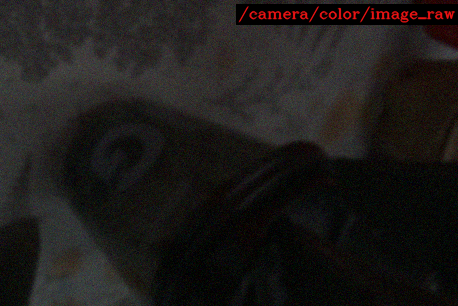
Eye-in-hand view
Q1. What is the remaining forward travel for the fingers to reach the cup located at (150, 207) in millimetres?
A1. The cup located at (150, 207) is 10 mm ahead.

